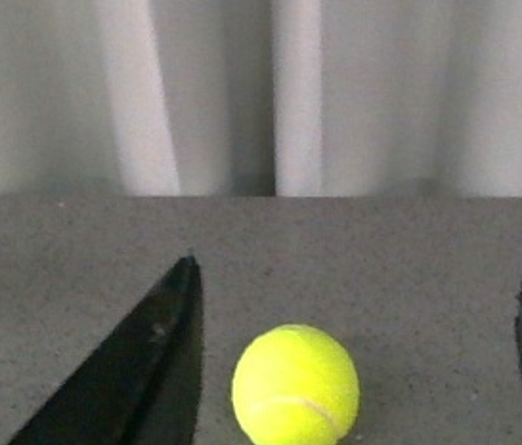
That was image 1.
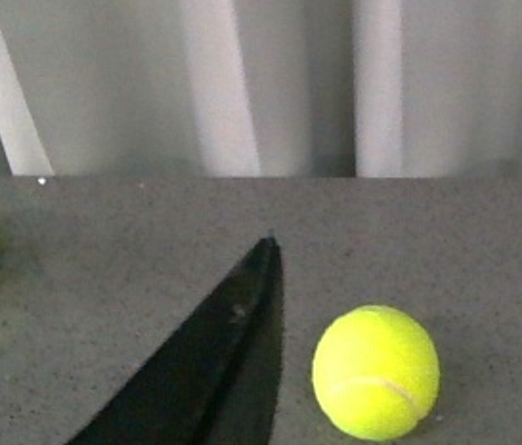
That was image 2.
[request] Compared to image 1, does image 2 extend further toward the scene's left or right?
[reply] left
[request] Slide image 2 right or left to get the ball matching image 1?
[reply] left
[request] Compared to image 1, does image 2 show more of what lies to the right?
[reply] no
